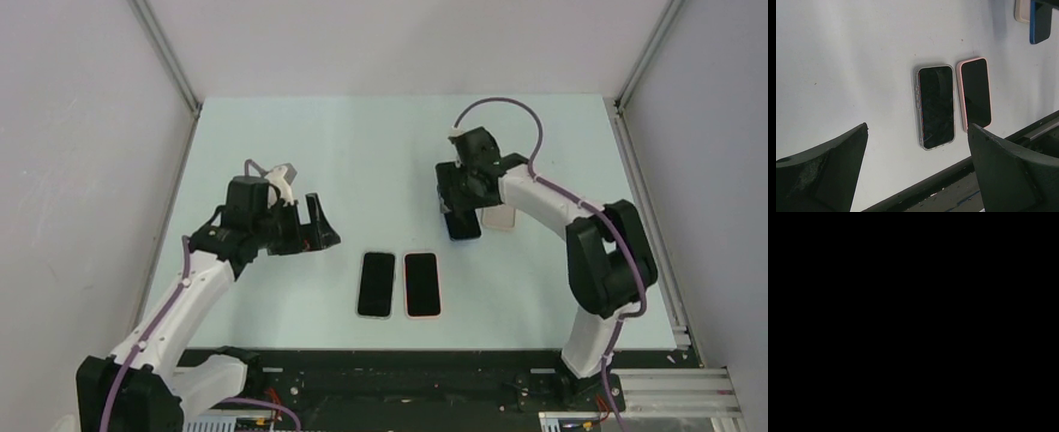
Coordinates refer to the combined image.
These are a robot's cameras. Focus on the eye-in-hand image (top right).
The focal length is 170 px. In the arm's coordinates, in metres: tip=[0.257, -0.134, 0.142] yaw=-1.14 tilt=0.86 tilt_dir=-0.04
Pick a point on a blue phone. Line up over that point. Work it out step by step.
Blue phone: at (1040, 22)
Spot straight below the gripper: (877, 108)
Offset right in the image ≈ 0.264 m
Offset up in the image ≈ 0.141 m
Image right, in the arm's axes = (cos(yaw), sin(yaw)) = (cos(-1.14), sin(-1.14)) = (0.418, -0.909)
Image up, in the arm's axes = (-sin(yaw), cos(yaw)) = (0.909, 0.418)
Move = offset right × image right + offset up × image up = 0.264 × (0.418, -0.909) + 0.141 × (0.909, 0.418) = (0.239, -0.181) m
New position = tip + move = (0.257, -0.134) + (0.239, -0.181) = (0.496, -0.315) m
Length of the move = √(0.239² + (-0.181)²) = 0.300 m
Lined up before moving (within 0.02 m)? 0.300 ≥ 0.02, so no
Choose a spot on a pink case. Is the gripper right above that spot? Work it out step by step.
Pink case: at (975, 92)
Spot straight below the gripper: (877, 108)
Offset right in the image ≈ 0.196 m
Offset up in the image ≈ 0.018 m
Image right, in the arm's axes = (cos(yaw), sin(yaw)) = (cos(-1.14), sin(-1.14)) = (0.418, -0.909)
Image up, in the arm's axes = (-sin(yaw), cos(yaw)) = (0.909, 0.418)
Move = offset right × image right + offset up × image up = 0.196 × (0.418, -0.909) + 0.018 × (0.909, 0.418) = (0.098, -0.171) m
New position = tip + move = (0.257, -0.134) + (0.098, -0.171) = (0.355, -0.305) m
Length of the move = √(0.098² + (-0.171)²) = 0.197 m
Lined up (within 0.02 m)? 0.197 ≥ 0.02, so no
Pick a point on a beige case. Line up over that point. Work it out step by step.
Beige case: at (1021, 11)
Spot straight below the gripper: (877, 108)
Offset right in the image ≈ 0.332 m
Offset up in the image ≈ 0.197 m
Image right, in the arm's axes = (cos(yaw), sin(yaw)) = (cos(-1.14), sin(-1.14)) = (0.418, -0.909)
Image up, in the arm's axes = (-sin(yaw), cos(yaw)) = (0.909, 0.418)
Move = offset right × image right + offset up × image up = 0.332 × (0.418, -0.909) + 0.197 × (0.909, 0.418) = (0.318, -0.219) m
New position = tip + move = (0.257, -0.134) + (0.318, -0.219) = (0.575, -0.353) m
Length of the move = √(0.318² + (-0.219)²) = 0.386 m
Lined up before moving (within 0.02 m)? 0.386 ≥ 0.02, so no
